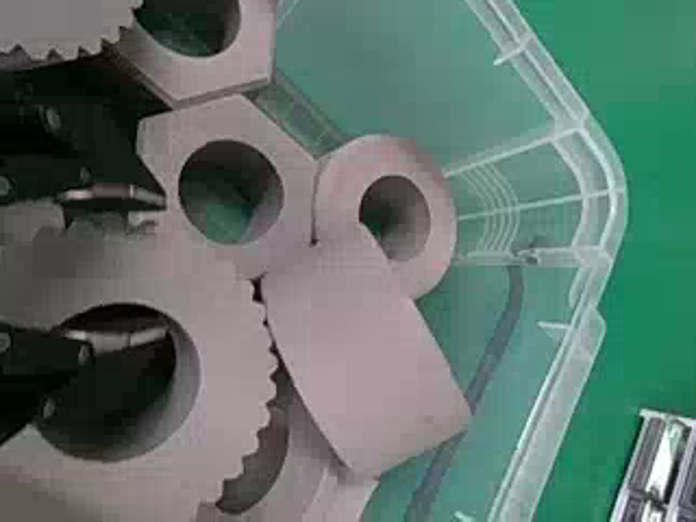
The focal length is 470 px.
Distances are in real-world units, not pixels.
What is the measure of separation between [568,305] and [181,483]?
179mm

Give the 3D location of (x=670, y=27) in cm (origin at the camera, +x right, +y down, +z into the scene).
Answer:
(37.9, -27.5, 54.0)

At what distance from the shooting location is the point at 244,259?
0.729ft

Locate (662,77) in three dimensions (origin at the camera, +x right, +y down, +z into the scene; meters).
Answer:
(0.359, -0.211, 0.527)

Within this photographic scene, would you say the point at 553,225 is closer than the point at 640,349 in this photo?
Yes

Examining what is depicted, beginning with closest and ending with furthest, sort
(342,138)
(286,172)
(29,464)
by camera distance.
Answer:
(29,464) → (286,172) → (342,138)

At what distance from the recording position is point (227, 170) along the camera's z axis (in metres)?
0.264

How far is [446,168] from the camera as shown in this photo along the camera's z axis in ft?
0.948

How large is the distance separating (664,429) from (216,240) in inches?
17.25

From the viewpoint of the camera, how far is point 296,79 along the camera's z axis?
28.8 cm

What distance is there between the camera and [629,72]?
0.497 meters

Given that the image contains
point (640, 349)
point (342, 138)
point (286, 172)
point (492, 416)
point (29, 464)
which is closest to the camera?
point (29, 464)

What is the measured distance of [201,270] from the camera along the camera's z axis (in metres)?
0.156

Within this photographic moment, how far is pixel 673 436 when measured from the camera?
422 millimetres

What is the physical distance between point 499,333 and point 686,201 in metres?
0.442

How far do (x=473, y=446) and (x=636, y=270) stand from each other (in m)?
0.371

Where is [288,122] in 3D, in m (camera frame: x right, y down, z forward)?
(-0.037, -0.085, 0.291)

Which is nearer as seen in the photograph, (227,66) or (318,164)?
(227,66)

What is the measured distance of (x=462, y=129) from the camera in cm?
25.7

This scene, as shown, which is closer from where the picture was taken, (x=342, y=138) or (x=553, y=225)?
(x=553, y=225)

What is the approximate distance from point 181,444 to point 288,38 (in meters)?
0.217

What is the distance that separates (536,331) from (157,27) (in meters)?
0.249

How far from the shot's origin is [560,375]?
20.4 centimetres
